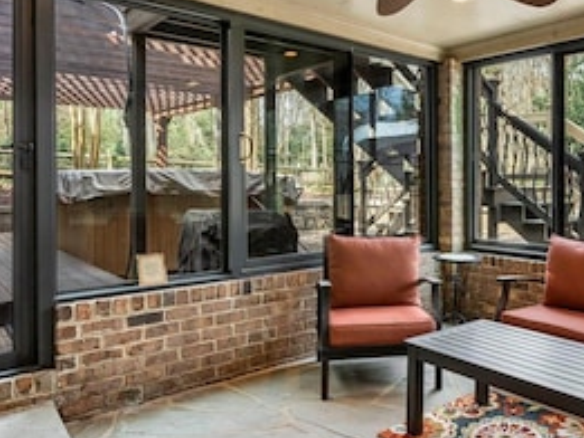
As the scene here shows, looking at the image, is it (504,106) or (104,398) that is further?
(504,106)

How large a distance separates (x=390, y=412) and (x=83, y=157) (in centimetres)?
231

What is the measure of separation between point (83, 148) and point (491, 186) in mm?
3350

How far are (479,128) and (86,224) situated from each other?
3.36 metres

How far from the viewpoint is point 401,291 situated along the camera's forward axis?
12.4 ft

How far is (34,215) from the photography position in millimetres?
3332

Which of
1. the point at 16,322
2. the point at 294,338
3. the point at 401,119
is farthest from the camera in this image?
the point at 401,119

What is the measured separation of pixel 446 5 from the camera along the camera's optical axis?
361 centimetres

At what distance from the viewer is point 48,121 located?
10.9ft

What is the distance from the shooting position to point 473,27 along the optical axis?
13.5 ft

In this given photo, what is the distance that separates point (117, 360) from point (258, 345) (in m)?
0.89

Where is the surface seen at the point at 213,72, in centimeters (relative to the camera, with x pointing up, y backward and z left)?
(102, -391, 48)

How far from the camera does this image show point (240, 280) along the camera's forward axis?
3927 millimetres

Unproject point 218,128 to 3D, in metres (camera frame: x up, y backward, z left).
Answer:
(0.64, -3.92, 0.44)

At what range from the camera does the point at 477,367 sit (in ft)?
8.04

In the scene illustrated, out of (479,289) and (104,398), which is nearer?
(104,398)

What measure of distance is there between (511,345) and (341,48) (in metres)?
2.76

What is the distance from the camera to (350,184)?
15.2 feet

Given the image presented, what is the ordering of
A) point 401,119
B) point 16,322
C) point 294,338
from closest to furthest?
point 16,322
point 294,338
point 401,119

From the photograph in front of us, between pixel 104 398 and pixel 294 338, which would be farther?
pixel 294 338

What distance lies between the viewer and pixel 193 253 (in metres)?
3.97

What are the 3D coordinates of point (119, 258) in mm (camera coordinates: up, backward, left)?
(-228, -3737, 986)

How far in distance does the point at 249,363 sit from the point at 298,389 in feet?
1.68
